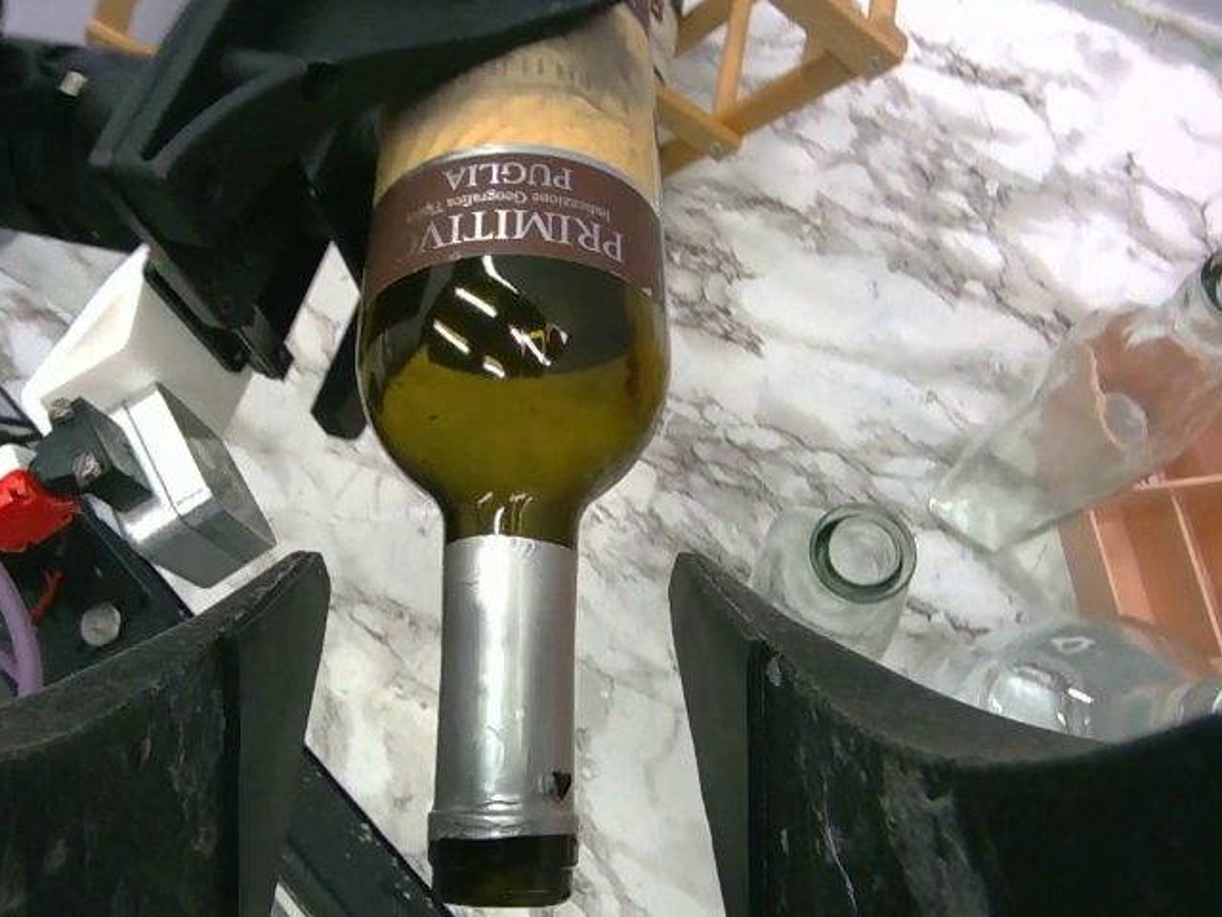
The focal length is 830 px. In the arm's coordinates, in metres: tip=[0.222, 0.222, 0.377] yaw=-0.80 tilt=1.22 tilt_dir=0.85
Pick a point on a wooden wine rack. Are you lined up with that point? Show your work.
Wooden wine rack: at (856, 42)
Going straight down, the gripper lands at: (521, 585)
Error right in the image ≈ 0.125 m
Error up in the image ≈ 0.285 m
Image right, in the arm's axes = (cos(yaw), sin(yaw)) = (cos(-0.80), sin(-0.80)) = (0.697, -0.717)
Image up, in the arm's axes = (-sin(yaw), cos(yaw)) = (0.717, 0.697)
Move = error right · image right + error up · image up = 0.125 · (0.697, -0.717) + 0.285 · (0.717, 0.697) = (0.291, 0.109) m
New position = tip + move = (0.222, 0.222) + (0.291, 0.109) = (0.513, 0.331) m
Distance to move = √(0.291² + 0.109²) = 0.311 m
Lined up (within 0.02 m)? 0.311 ≥ 0.02, so no
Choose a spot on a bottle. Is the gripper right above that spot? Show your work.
Bottle: at (512, 329)
Going straight down, the gripper lands at: (521, 585)
Error right in the image ≈ 0.001 m
Error up in the image ≈ 0.050 m
Image right, in the arm's axes = (cos(yaw), sin(yaw)) = (cos(-0.80), sin(-0.80)) = (0.697, -0.717)
Image up, in the arm's axes = (-sin(yaw), cos(yaw)) = (0.717, 0.697)
Move = error right · image right + error up · image up = 0.001 · (0.697, -0.717) + 0.050 · (0.717, 0.697) = (0.037, 0.034) m
New position = tip + move = (0.222, 0.222) + (0.037, 0.034) = (0.259, 0.256) m
Distance to move = √(0.037² + 0.034²) = 0.050 m
Lined up (within 0.02 m)? 0.050 ≥ 0.02, so no
